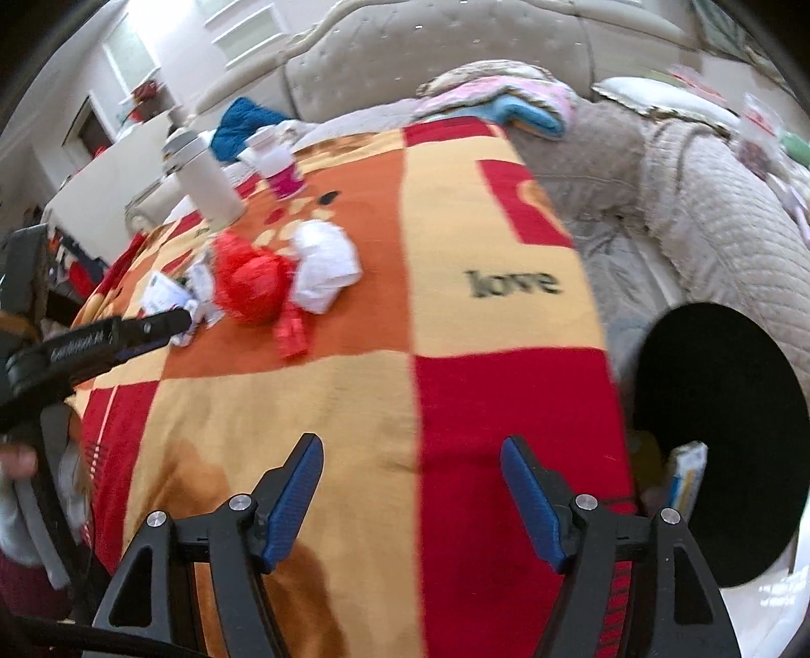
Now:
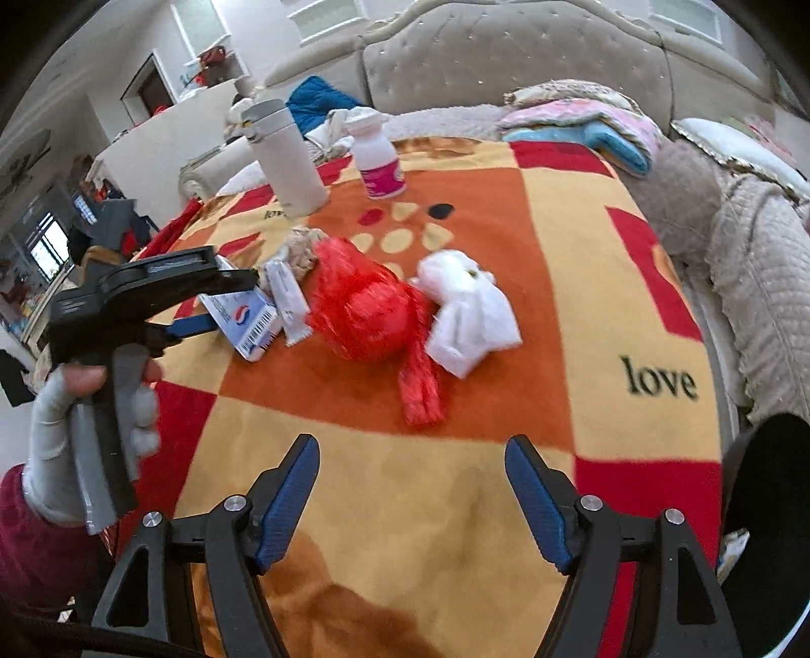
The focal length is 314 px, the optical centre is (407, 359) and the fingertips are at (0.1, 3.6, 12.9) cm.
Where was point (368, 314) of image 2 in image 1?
[243, 280]
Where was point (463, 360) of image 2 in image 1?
[317, 298]
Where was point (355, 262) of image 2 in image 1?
[239, 246]
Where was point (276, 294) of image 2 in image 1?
[196, 290]
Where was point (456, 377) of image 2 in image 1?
[317, 314]
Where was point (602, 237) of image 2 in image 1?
[466, 184]
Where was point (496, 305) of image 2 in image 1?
[335, 249]
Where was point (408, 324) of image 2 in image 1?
[280, 283]
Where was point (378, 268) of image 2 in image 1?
[261, 248]
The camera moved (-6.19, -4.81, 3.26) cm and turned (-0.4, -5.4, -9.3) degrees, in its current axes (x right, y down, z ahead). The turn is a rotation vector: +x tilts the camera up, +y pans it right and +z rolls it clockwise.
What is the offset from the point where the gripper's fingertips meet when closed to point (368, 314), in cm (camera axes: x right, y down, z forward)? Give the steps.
Match in image 1: (243, 280)
Lens distortion: too large to triangulate
Estimated depth ≈ 16.7 cm
Right of the camera = (x - centre x) * depth / focal length = (368 - 407) * 16.7 / 314 = -2.1 cm
Down from the camera = (y - centre y) * depth / focal length = (314 - 359) * 16.7 / 314 = -2.4 cm
From the fingertips = (right, down, depth) - fingertips = (-2.1, -2.4, 16.7) - (0.1, 3.6, 12.9) = (-2.2, -6.0, 3.8) cm
Would the fingertips close on that exact spot? no
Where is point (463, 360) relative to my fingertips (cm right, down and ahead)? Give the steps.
Match in image 1: (317, 298)
Lens distortion: small
Corrected for the turn = (317, 298) rotated by (0.4, 5.4, 9.3) degrees = (359, 286)
Disparity in x = 359 - 463 = -104 px
Pixels from centre = 359 - 407 = -48 px
Depth = (focal length * move right - pixels from centre * move ahead) / disparity = (314 * (-6.19) - (-48) * 3.26) / (-104) = (-1943.66 - (-156.48)) / (-104) = -1787.18 / (-104) = 17.2 cm
Right of the camera = (x - centre x) * depth / focal length = (463 - 407) * 17.2 / 314 = 3.1 cm
Down from the camera = (y - centre y) * depth / focal length = (360 - 359) * 17.2 / 314 = 0.1 cm
From the fingertips = (right, down, depth) - fingertips = (3.1, 0.1, 17.2) - (0.1, 3.6, 12.9) = (3.0, -3.5, 4.3) cm
Would the fingertips close on that exact spot? no
